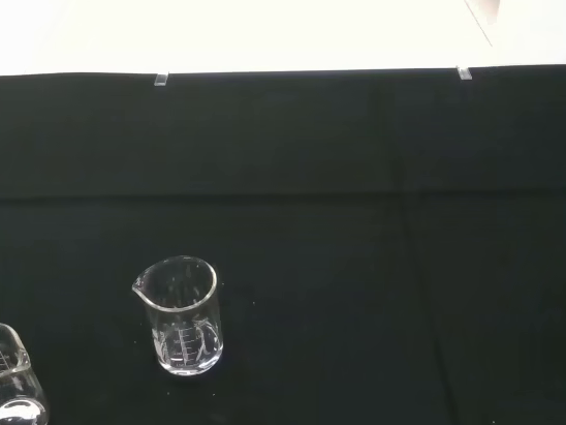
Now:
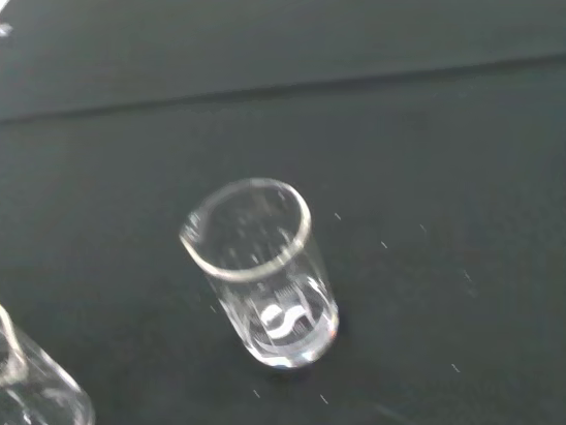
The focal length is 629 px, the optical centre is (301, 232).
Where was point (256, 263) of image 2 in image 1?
[175, 308]
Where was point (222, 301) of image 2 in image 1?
[153, 329]
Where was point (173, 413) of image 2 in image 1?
[110, 406]
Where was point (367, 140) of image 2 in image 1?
[244, 234]
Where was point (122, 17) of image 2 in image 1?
[50, 120]
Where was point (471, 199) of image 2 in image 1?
[309, 278]
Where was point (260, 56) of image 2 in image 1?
[166, 167]
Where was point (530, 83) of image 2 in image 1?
[348, 208]
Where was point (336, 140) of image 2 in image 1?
[222, 232]
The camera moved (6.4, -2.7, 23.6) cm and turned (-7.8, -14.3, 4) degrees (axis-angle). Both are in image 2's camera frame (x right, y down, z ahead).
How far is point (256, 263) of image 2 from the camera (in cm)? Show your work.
Match in image 1: (175, 308)
Lens distortion: small
With the camera's turn undone = (175, 308) rotated by (7.8, 14.3, -4) degrees = (337, 224)
Disparity in x = 337 - 256 = 81 px
Pixels from centre = 337 - 301 = 36 px
Depth = (focal length · move right - pixels from centre · move ahead) / disparity = (629 · 6.4 - 36 · 23.6) / 81 = (4025.6 - 849.6) / 81 = 3176 / 81 = 39.2 cm
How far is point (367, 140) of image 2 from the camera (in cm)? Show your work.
Match in image 1: (244, 234)
Lens distortion: small
With the camera's turn undone = (244, 234) rotated by (7.8, 14.3, -4) degrees = (400, 146)
Disparity in x = 400 - 367 = 33 px
Pixels from centre = 400 - 301 = 99 px
Depth = (focal length · move right - pixels from centre · move ahead) / disparity = (629 · 6.4 - 99 · 23.6) / 33 = (4025.6 - 2336.4) / 33 = 1689.2 / 33 = 51.2 cm
